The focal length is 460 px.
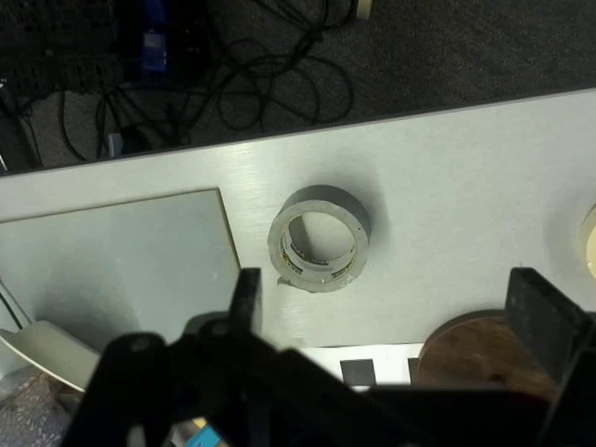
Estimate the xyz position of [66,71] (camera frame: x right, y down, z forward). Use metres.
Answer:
(-0.418, -0.274, 0.819)

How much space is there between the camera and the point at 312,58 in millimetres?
1142

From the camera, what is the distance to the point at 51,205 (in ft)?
1.789

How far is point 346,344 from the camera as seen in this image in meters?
0.548

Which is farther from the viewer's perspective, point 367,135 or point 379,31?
point 379,31

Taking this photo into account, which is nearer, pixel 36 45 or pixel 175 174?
pixel 175 174

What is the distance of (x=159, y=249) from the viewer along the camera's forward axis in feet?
1.766

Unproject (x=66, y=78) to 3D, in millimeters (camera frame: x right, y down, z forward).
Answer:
(-421, -263, 825)

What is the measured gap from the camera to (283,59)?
3.791 ft

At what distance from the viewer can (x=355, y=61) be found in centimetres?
112.5

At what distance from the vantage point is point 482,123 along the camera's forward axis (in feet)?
1.398

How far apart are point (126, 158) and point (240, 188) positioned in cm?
13.4

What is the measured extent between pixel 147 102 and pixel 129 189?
32.78 inches

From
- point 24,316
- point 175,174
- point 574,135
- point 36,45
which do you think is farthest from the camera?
point 36,45

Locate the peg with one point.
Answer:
[203,436]

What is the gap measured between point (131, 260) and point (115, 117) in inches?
34.76

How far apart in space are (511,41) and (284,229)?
2.894 feet

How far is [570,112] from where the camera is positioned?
1.346ft
